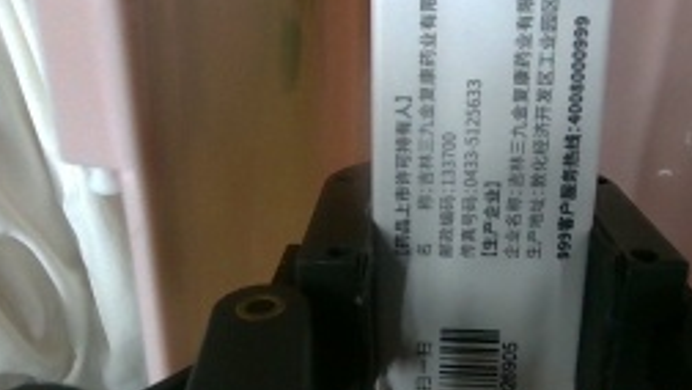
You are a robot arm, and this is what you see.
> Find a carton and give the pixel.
x=484, y=105
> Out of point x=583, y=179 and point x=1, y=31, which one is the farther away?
point x=1, y=31
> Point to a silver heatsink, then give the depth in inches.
Not found.
